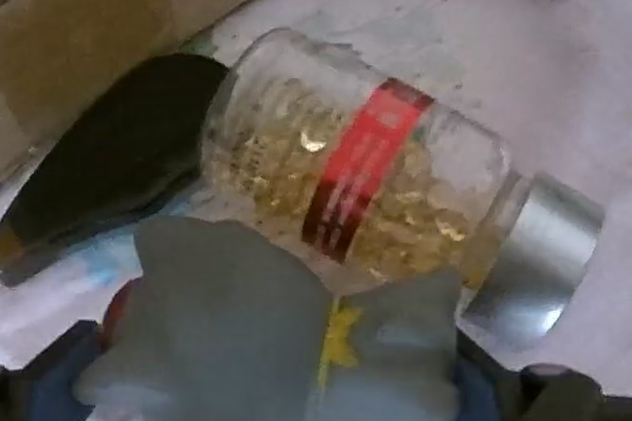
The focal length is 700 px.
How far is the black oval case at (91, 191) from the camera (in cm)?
19.2
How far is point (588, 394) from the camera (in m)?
0.088
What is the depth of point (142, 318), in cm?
12.8
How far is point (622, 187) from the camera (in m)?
0.188
